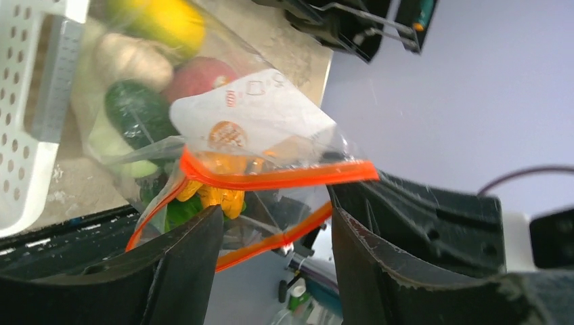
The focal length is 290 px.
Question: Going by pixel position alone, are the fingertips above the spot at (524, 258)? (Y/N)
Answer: Y

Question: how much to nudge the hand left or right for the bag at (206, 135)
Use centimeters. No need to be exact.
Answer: left: 4 cm

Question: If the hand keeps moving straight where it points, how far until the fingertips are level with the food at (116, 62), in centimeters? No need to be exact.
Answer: 11 cm

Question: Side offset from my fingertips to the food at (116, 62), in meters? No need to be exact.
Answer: left: 0.11 m

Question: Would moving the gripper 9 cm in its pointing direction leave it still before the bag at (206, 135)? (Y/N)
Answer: N

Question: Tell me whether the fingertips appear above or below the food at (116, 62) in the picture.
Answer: below

